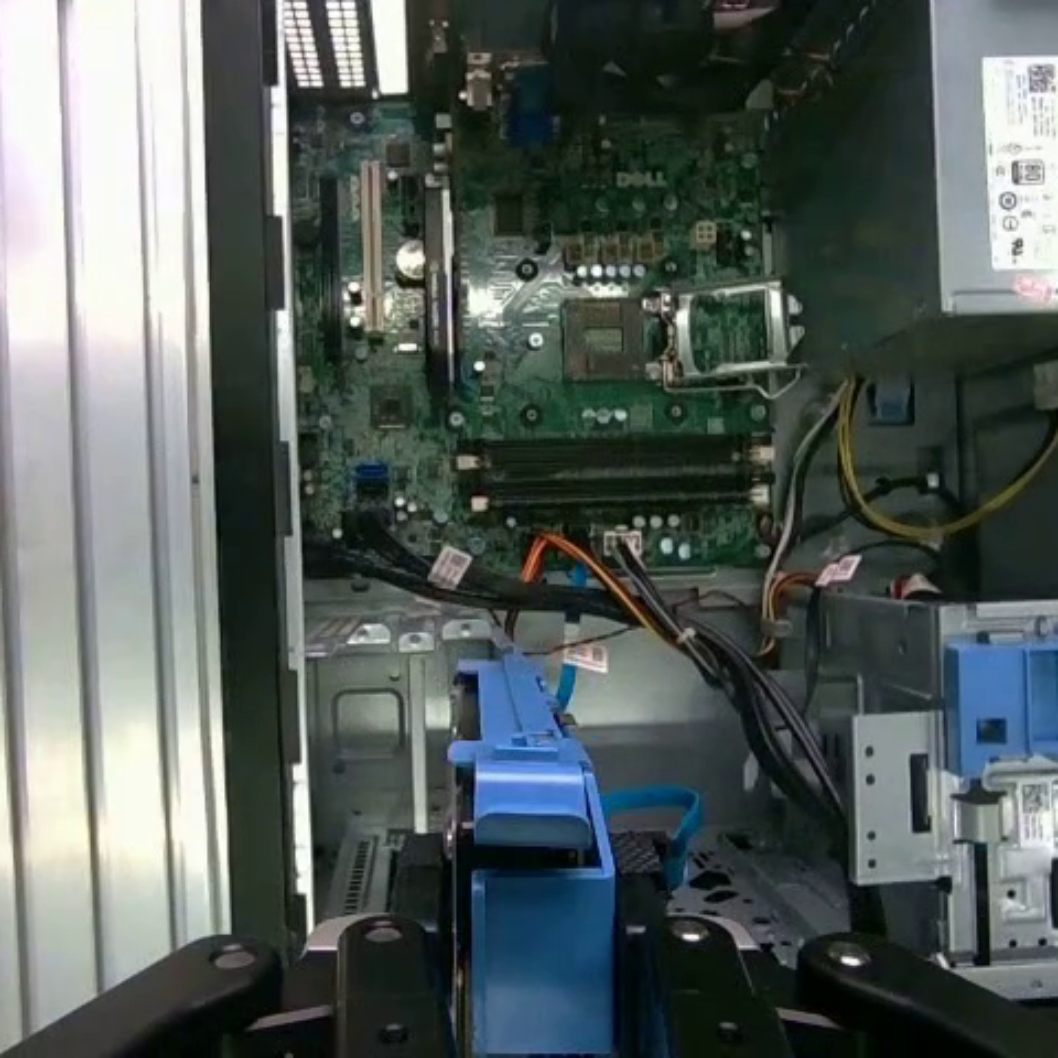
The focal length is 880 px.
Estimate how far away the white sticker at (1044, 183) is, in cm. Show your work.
Actual size ≈ 7.7 cm
Opposite edges: (1038, 58), (1048, 267)
Apparent size = √((1048 - 1038)² + (267 - 58)²) = 209 px
Distance from the camera = focal length · actual size / apparent size = 880 · 7.7 / 209 = 32.4 cm
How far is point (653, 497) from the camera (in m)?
0.442
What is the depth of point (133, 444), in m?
0.459
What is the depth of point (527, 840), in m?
0.128
